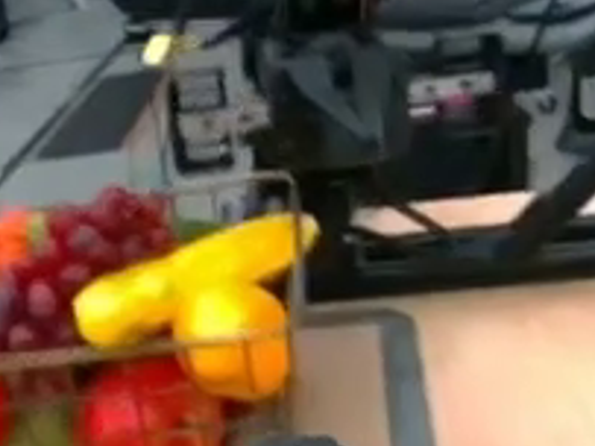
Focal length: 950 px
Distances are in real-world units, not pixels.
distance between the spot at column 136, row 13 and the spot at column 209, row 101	104.8 cm
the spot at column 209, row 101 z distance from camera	51.8 cm
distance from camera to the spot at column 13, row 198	362.3 cm
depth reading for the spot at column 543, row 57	109.9 cm
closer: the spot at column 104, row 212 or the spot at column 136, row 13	the spot at column 104, row 212
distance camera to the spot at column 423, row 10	120.2 cm
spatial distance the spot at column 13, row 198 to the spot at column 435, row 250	314.1 cm
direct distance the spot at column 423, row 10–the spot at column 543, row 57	17.4 cm
